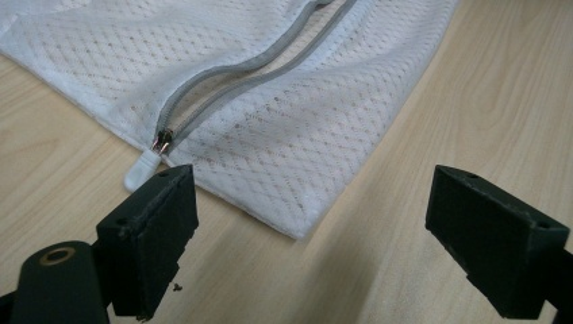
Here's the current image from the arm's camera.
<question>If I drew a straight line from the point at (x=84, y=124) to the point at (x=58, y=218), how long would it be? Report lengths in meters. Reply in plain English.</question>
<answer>The straight-line distance between the point at (x=84, y=124) and the point at (x=58, y=218) is 0.046 m.</answer>
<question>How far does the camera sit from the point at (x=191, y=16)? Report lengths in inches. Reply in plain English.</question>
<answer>The point at (x=191, y=16) has a depth from the camera of 7.3 in.</answer>
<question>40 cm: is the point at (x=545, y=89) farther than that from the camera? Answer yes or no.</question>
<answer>No.</answer>
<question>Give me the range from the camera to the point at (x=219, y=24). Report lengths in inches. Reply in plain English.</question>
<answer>The range from the camera to the point at (x=219, y=24) is 7.2 in.</answer>
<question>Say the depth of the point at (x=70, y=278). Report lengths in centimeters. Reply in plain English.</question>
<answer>The point at (x=70, y=278) appears at a camera distance of 5.2 cm.</answer>
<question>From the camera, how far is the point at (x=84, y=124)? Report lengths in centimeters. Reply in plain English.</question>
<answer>The point at (x=84, y=124) has a depth from the camera of 14.0 cm.</answer>
